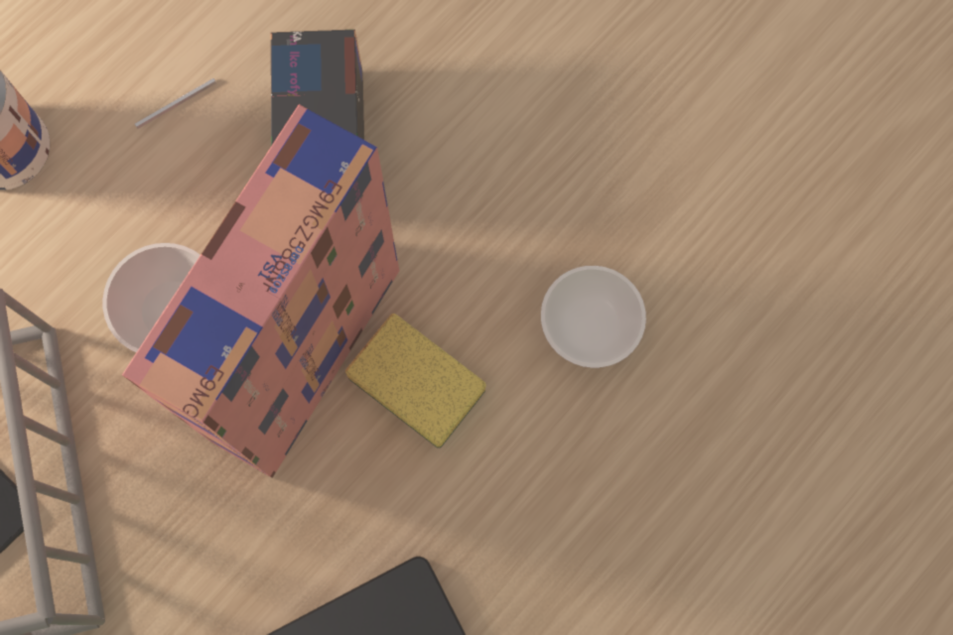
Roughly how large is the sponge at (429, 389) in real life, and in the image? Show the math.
Physical size ≈ 9.3 cm
Opposite edges: (367, 342), (464, 417)
Size in the image = √((464 − 367)² + (417 − 342)²) = 123 px
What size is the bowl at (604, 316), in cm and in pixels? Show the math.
Physical size ≈ 8.0 cm
Opposite edges: (541, 316), (645, 316)
Size in the image = 645 − 541 = 104 px
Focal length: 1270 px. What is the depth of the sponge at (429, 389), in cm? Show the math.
Depth = focal length × physical size / size in the image = 1270 × 9.3 / 123 = 96.0 cm
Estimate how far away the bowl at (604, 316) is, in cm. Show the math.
Depth = focal length × physical size / size in the image = 1270 × 8.0 / 104 = 97.7 cm
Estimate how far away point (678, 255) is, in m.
1.013
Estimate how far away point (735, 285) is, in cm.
100.8
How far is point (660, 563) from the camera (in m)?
0.955
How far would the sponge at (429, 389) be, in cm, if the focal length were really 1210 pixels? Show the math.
Depth = focal length × physical size / size in the image = 1210 × 9.3 / 123 = 91.5 cm
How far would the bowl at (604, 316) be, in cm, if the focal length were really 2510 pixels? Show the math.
Depth = focal length × physical size / size in the image = 2510 × 8.0 / 104 = 193.1 cm
